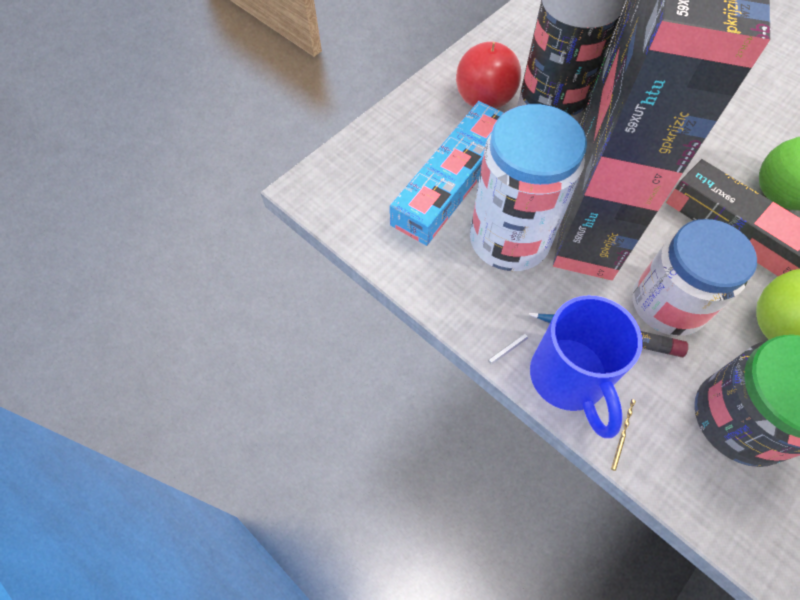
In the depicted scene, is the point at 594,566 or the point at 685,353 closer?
the point at 685,353

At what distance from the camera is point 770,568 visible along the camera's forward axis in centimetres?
44.1

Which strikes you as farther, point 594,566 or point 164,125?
point 164,125

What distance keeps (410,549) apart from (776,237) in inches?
39.86

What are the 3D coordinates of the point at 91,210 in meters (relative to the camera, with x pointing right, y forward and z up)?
(-0.940, 1.714, 0.273)

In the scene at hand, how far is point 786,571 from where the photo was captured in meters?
0.44

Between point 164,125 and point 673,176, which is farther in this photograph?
point 164,125

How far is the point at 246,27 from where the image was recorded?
6.898 feet

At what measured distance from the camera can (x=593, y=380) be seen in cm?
43.2

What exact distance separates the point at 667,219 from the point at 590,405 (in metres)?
0.24

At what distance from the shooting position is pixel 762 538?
0.45m

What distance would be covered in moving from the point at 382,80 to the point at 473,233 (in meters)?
1.57

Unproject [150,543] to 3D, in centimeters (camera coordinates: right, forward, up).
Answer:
(-26.3, 59.3, -25.7)

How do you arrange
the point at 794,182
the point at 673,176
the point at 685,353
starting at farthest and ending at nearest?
1. the point at 794,182
2. the point at 685,353
3. the point at 673,176

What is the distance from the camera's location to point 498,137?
456 millimetres

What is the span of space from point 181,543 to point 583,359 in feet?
1.76

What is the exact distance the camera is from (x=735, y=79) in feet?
1.13

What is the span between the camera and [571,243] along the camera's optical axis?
52.9cm

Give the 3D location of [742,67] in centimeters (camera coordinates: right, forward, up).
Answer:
(20.5, 33.7, 13.9)

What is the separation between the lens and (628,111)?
386mm

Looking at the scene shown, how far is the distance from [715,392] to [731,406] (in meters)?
0.02

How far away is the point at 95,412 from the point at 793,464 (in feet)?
4.78

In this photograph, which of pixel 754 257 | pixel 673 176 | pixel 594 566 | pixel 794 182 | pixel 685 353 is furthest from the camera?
pixel 594 566
